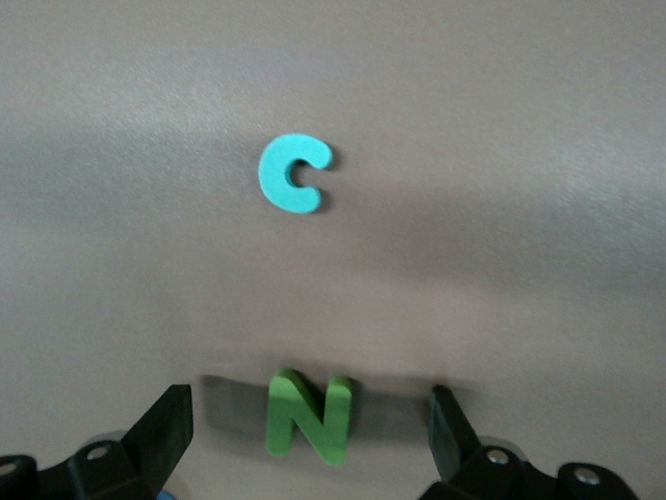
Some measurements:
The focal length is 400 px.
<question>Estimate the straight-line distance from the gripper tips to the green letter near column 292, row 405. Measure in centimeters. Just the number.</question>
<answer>2.4</answer>
